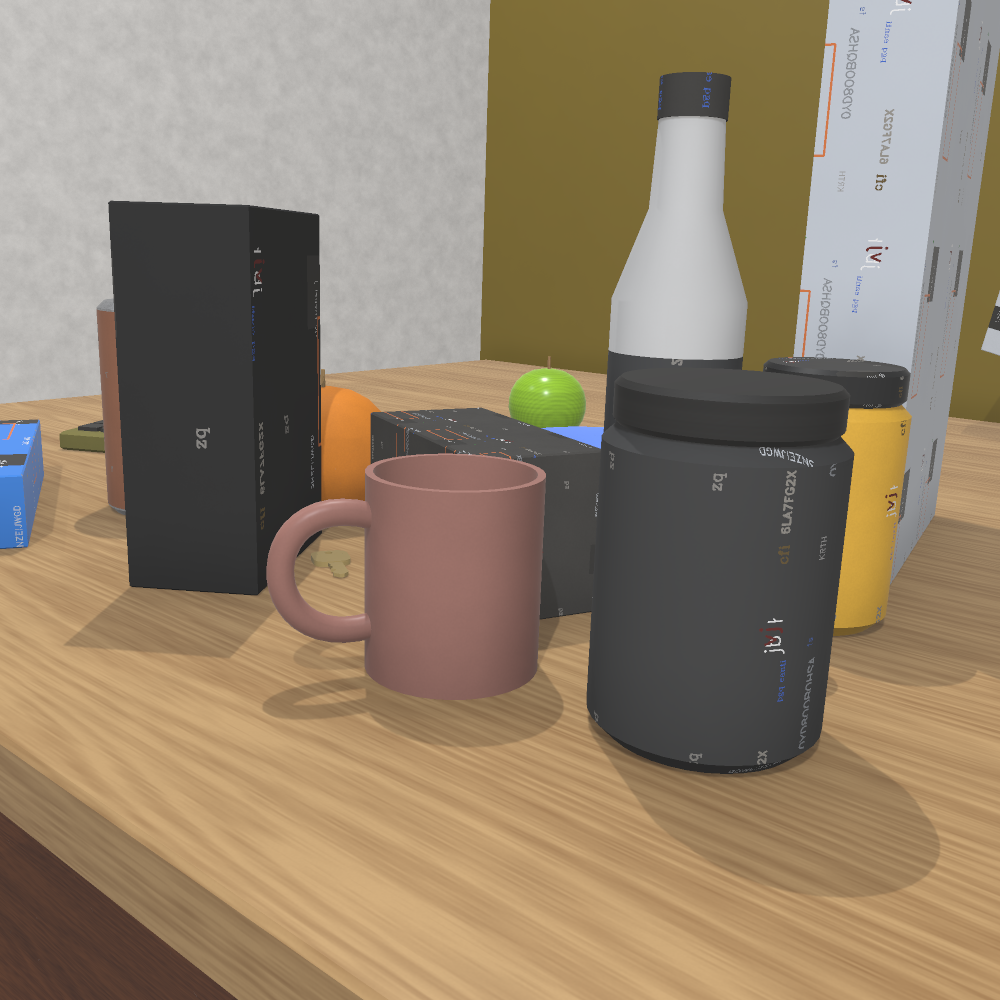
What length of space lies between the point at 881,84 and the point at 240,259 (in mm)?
289

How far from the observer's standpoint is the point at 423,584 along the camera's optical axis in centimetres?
35.9

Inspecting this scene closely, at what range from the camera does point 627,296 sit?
441 mm

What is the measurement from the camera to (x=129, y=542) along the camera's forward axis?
0.468 m

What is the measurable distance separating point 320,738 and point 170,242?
22.6cm

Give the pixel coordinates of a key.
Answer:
(332, 561)

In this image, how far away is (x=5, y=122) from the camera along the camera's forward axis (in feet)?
11.020

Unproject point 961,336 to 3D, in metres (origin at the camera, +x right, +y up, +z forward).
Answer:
(0.481, 0.171, 1.068)

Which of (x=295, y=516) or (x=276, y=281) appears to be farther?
(x=276, y=281)

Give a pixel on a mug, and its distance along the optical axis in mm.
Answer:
(433, 573), 357 mm

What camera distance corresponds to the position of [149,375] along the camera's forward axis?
0.449 metres

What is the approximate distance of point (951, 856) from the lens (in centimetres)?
28.1

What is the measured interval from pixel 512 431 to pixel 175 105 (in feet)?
12.008

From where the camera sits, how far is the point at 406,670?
0.369 metres

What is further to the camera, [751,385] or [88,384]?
[88,384]

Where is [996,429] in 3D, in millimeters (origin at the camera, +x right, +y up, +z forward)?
(493, 70, 1016)

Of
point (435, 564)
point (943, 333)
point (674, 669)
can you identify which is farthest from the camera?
point (943, 333)

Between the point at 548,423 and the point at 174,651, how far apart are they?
48.8 centimetres

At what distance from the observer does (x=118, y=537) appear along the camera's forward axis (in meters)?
0.551
